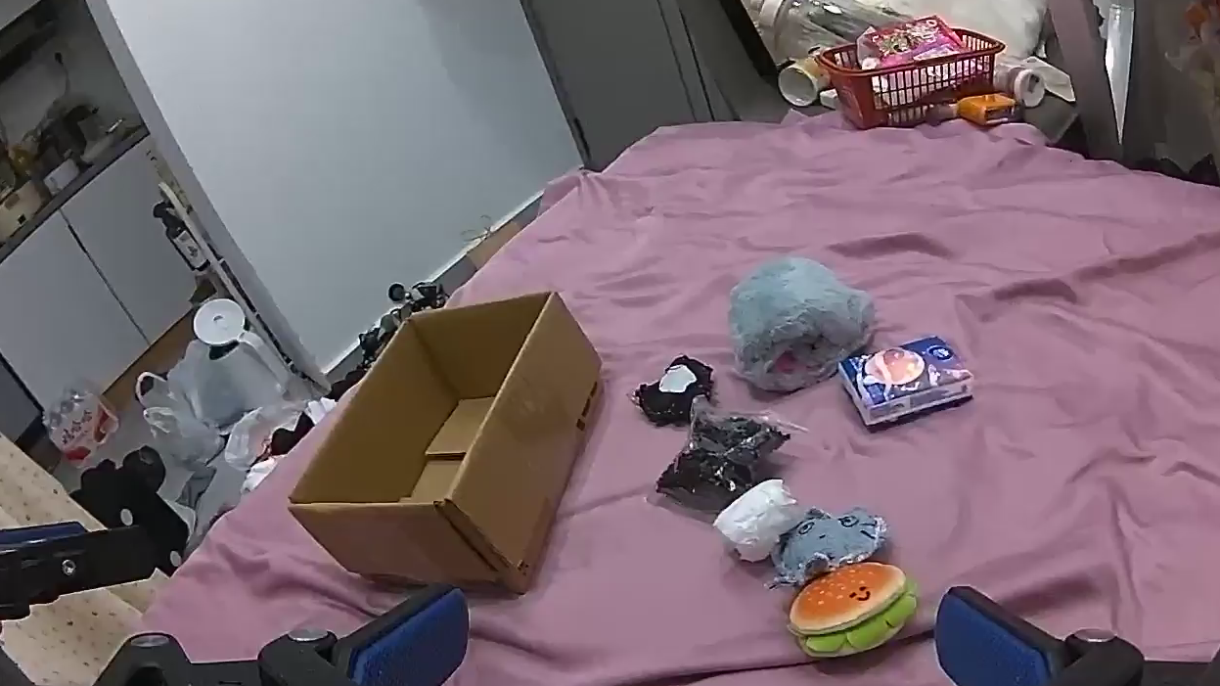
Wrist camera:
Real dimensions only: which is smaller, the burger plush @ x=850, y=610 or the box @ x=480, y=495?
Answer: the burger plush
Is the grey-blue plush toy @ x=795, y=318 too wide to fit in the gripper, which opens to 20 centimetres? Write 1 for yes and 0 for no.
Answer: 0
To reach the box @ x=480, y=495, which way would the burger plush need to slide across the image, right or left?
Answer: left
